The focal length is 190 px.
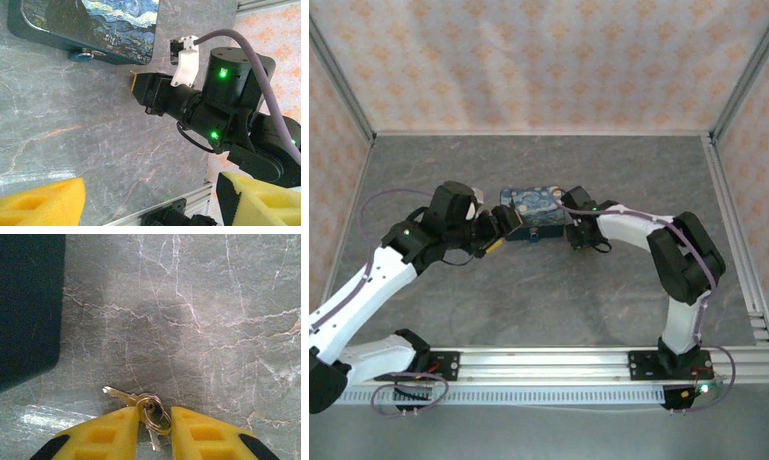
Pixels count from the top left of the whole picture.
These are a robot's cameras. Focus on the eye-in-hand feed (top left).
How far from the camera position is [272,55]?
0.670 meters

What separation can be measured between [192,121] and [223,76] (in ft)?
0.258

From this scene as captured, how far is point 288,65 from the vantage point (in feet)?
2.087

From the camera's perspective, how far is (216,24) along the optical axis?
59.1 cm

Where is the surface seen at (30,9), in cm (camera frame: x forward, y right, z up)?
(16.5, -10.7, 9.3)

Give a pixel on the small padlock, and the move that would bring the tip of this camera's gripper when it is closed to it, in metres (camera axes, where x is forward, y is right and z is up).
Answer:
(85,54), offset (0.153, -0.086, 0.113)

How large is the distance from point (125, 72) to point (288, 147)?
0.271 meters

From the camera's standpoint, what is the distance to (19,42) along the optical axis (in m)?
0.223

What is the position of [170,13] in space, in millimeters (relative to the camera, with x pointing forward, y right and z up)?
(417, 51, 227)

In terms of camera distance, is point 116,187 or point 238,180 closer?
point 238,180

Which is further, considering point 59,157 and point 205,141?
point 205,141

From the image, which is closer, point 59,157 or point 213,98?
point 213,98

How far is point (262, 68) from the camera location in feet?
0.560

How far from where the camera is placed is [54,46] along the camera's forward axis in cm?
24.3

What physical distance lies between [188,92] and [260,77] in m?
0.113

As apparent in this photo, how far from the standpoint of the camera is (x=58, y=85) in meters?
0.264

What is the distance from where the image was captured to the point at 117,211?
38.5 cm

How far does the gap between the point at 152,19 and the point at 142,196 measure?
1.234 feet
